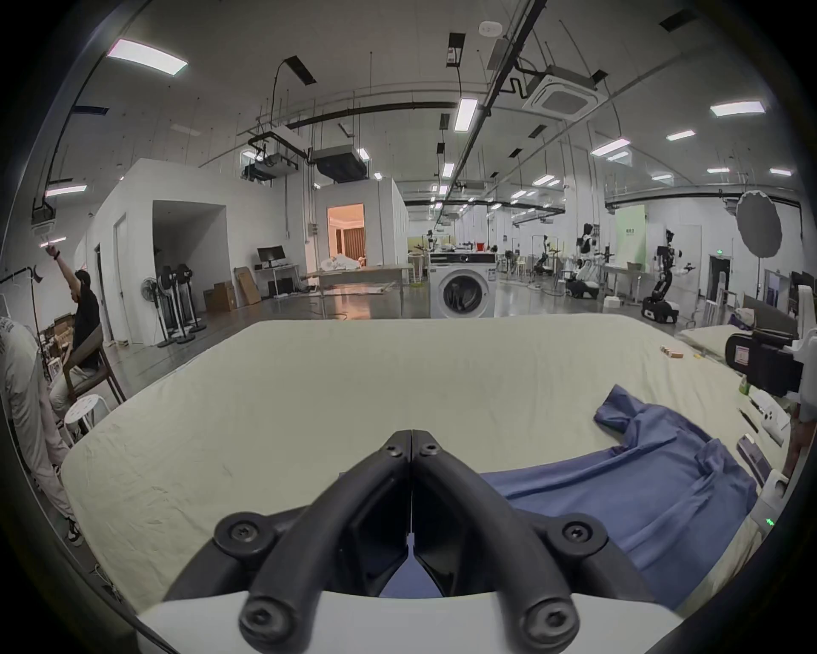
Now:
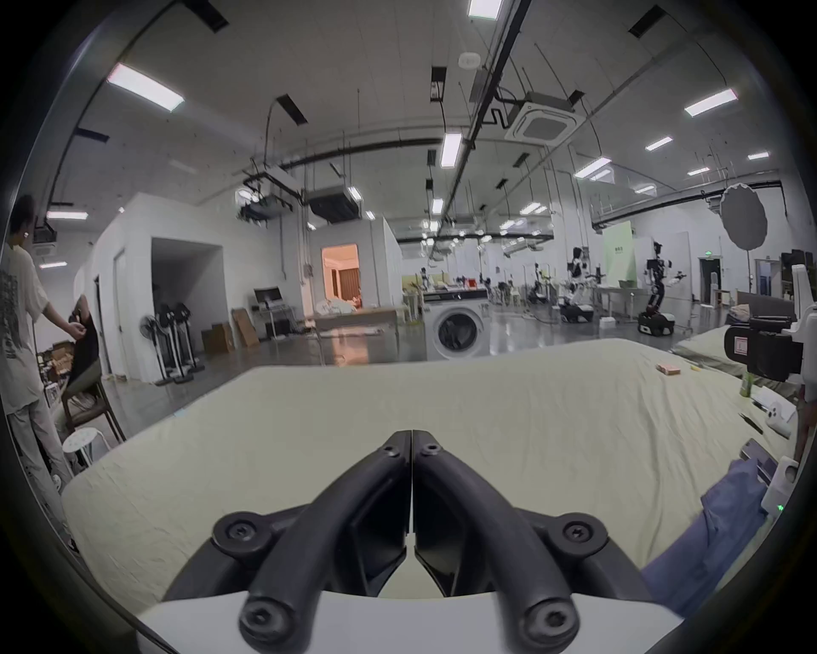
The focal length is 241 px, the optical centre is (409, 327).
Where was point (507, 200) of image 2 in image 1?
[520, 170]
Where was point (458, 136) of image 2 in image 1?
[474, 101]
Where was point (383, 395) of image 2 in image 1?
[388, 348]
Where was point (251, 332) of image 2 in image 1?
[254, 291]
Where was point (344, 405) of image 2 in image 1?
[349, 357]
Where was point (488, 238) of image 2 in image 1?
[498, 205]
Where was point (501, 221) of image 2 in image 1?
[513, 190]
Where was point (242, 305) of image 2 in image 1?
[245, 264]
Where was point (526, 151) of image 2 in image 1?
[543, 123]
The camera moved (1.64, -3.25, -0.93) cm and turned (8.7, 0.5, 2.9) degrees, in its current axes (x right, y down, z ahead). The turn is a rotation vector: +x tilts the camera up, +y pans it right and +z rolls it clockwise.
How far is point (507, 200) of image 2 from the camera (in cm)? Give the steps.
Match in image 1: (520, 170)
Lens distortion: too large to triangulate
Depth by eye ≈ 768.5 cm
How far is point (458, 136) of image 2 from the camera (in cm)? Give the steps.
Match in image 1: (474, 101)
Lens distortion: too large to triangulate
Depth by eye ≈ 314.6 cm
